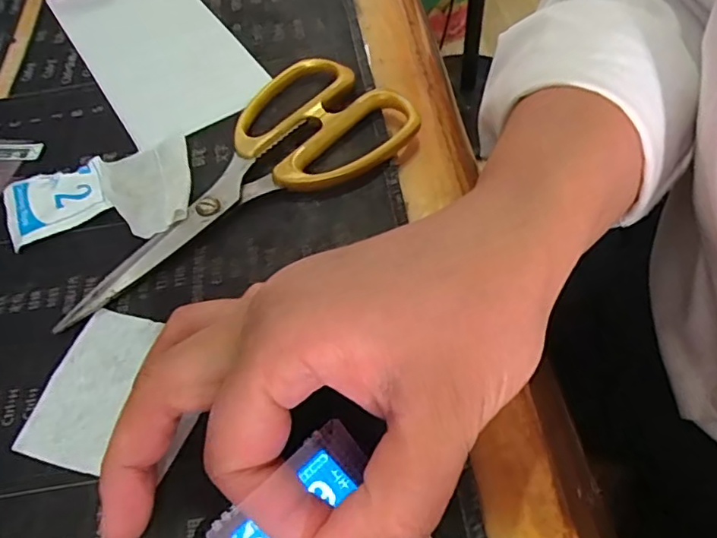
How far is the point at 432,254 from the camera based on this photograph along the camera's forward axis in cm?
15.3

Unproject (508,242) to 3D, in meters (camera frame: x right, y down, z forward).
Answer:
(0.041, -0.007, 0.153)

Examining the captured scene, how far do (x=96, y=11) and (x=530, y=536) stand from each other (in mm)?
377

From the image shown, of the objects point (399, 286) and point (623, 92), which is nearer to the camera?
point (399, 286)

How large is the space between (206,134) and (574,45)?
17.9 centimetres

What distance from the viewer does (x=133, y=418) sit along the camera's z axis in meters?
0.169

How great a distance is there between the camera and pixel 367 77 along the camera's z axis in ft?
1.009

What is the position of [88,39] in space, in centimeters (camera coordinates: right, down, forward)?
(-16.4, -13.9, 34.1)

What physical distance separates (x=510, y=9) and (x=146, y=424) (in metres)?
1.761

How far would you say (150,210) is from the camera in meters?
0.259

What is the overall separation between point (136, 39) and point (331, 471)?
0.285m

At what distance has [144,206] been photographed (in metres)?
0.262

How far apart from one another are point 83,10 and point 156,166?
0.162 metres

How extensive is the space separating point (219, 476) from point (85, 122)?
230 millimetres

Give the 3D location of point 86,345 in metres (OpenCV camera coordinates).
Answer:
(-0.107, 0.030, 0.220)

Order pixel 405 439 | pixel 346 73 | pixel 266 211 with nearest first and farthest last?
pixel 405 439, pixel 266 211, pixel 346 73

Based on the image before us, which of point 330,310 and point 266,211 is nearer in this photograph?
point 330,310

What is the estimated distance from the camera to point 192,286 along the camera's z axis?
0.238 m

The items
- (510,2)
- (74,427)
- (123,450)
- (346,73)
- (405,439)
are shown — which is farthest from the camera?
(510,2)

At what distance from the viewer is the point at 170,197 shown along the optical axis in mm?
260

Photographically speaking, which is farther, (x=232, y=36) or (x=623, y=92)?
(x=232, y=36)

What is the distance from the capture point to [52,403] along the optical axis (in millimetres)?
209

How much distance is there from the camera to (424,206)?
25.7 centimetres
